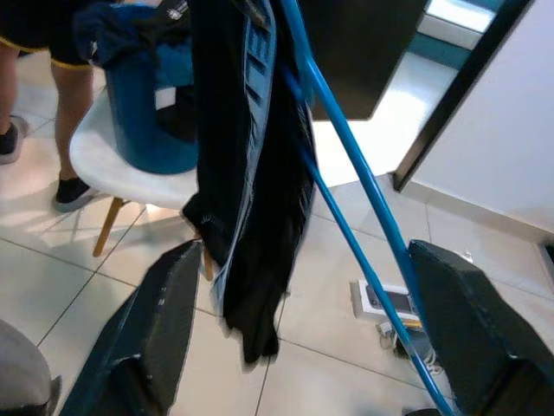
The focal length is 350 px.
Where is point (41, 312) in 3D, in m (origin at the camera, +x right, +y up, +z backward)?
(-0.621, -0.286, -0.916)

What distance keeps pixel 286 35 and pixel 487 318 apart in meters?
0.123

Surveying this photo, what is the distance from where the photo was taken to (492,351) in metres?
0.070

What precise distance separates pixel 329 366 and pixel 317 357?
0.041 metres

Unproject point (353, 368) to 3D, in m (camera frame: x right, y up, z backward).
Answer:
(0.222, -0.474, -1.000)

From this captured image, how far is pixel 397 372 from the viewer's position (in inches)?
40.00

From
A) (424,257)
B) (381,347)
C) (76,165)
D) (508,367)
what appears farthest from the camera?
(381,347)

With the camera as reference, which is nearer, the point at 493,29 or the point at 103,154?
the point at 103,154

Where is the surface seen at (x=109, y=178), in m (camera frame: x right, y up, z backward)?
(-0.395, 0.062, -0.821)

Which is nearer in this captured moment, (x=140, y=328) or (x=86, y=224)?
(x=140, y=328)

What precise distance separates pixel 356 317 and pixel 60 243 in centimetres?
94.9

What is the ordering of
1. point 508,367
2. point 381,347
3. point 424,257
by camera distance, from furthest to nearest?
point 381,347 > point 424,257 > point 508,367

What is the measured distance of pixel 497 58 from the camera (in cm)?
118.3

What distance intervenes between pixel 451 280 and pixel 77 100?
3.773ft

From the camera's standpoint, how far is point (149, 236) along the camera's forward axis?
1.148 m

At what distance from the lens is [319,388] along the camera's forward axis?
3.106ft

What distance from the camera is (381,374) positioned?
3.292 ft

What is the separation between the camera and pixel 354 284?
1.183 metres

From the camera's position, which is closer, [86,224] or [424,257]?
[424,257]

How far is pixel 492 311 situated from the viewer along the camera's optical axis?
0.075 metres

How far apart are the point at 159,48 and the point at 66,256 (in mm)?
737

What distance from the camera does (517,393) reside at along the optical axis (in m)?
0.068

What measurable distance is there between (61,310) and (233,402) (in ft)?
1.702
